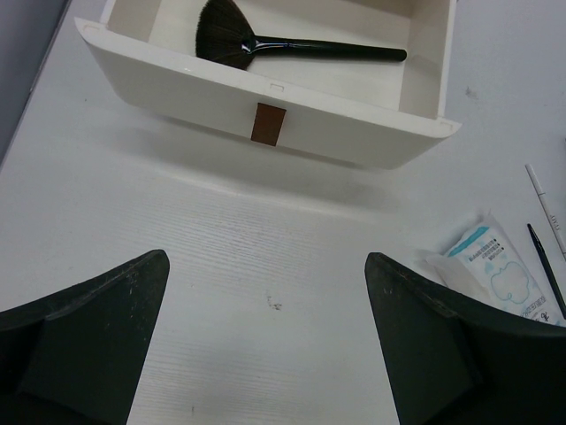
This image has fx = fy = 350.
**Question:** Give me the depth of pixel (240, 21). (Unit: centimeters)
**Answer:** Depth: 28.9 cm.

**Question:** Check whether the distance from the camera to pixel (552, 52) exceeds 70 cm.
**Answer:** no

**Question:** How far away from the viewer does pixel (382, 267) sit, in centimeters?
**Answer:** Roughly 12.7 cm from the viewpoint.

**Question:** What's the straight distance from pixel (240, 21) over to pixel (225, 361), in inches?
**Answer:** roughly 11.9 in

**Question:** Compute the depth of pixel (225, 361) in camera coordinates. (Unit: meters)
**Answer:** Maybe 0.320 m.

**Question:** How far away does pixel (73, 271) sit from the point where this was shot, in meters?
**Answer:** Looks like 0.316 m.

